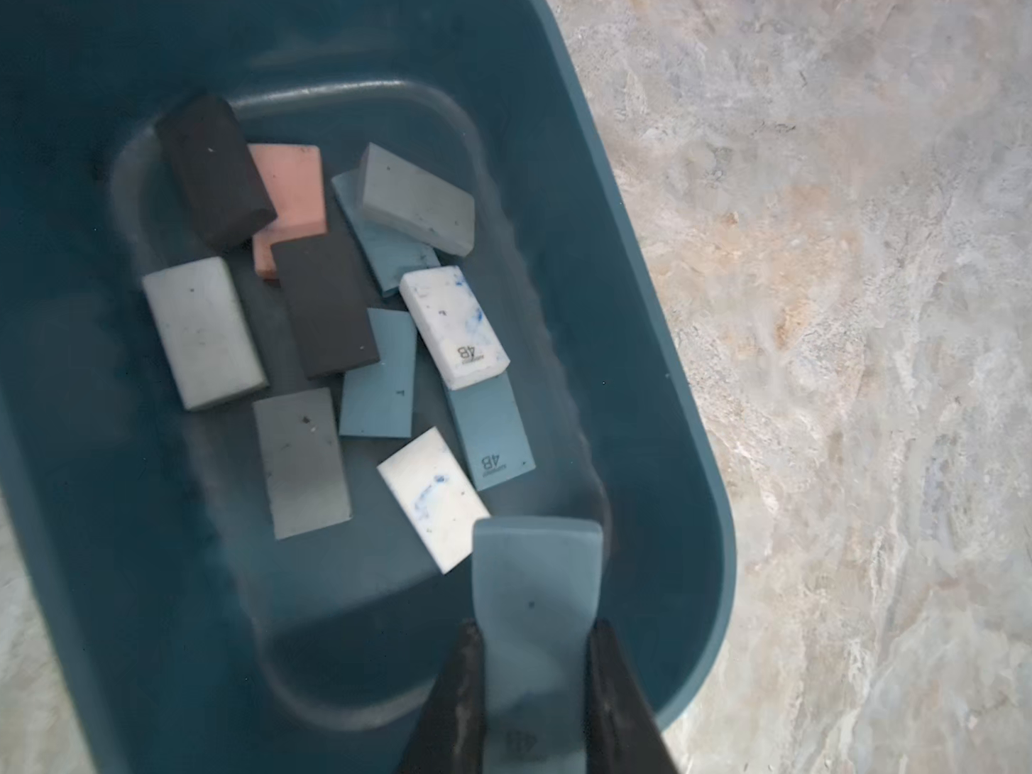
From the camera's view, the space between the pale blue eraser at (x=486, y=416) and the black eraser at (x=202, y=140) lies on which side of the pale blue eraser at (x=486, y=416), right or left?

Left.

After mirroring the image top-to-bottom, which would appear higher, the pale blue eraser at (x=486, y=416) or the pink eraser at (x=287, y=164)?

The pale blue eraser.

To crop this photo so the pale blue eraser at (x=486, y=416) stays in but the black eraser at (x=202, y=140) is cut off, which side should I trim from, left or right?

Left.

